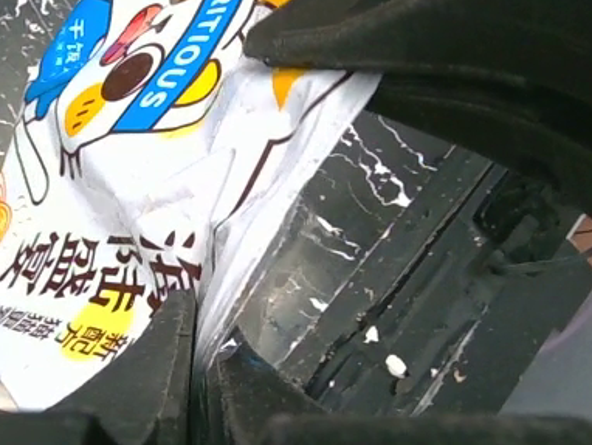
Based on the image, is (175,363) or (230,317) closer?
(175,363)

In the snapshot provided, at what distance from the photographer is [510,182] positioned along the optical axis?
511mm

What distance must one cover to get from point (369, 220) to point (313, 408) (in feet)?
1.25

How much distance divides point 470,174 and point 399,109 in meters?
0.39

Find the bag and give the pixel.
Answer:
(127, 123)

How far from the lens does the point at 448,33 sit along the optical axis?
100 mm

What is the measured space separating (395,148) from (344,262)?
0.327 feet

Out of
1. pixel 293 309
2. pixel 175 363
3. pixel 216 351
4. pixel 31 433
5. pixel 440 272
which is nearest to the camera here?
pixel 31 433

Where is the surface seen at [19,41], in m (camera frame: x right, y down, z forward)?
(-0.183, -0.121, 0.382)

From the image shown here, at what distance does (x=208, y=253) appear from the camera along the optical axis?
13.2 cm

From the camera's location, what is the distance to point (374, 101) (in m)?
0.13

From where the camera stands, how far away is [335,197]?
0.45 meters

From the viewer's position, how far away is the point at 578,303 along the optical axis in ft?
1.71

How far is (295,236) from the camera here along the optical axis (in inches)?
17.15

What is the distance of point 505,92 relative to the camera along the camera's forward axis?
0.341 feet

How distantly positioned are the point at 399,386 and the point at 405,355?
2.3cm

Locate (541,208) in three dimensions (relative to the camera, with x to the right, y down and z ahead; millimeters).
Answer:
(193, -11, 515)

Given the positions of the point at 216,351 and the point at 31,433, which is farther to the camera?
the point at 216,351
